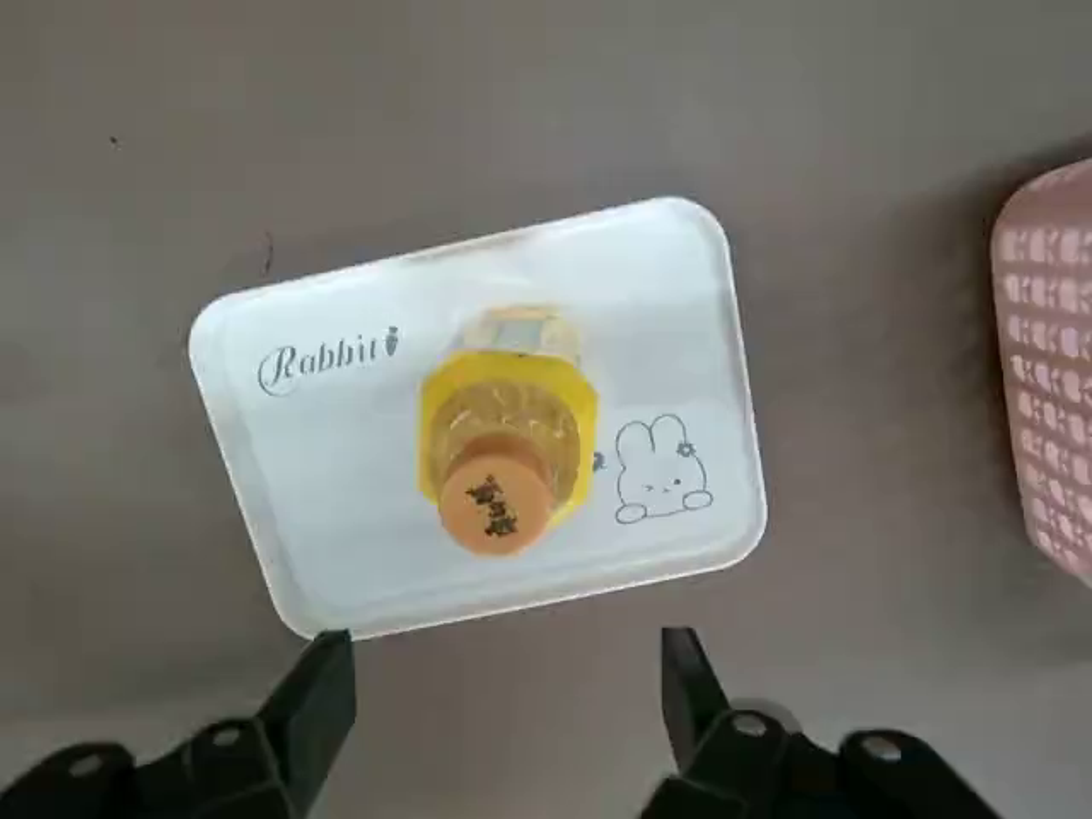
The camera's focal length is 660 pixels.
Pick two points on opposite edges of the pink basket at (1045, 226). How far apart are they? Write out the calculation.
Real size ≈ 20.9 cm
Opposite edges: (1042, 176), (1042, 548)
Size in pixels = 548 - 176 = 372 px
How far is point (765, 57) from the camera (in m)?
0.34
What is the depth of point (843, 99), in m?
0.35
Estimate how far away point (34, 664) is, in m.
0.43
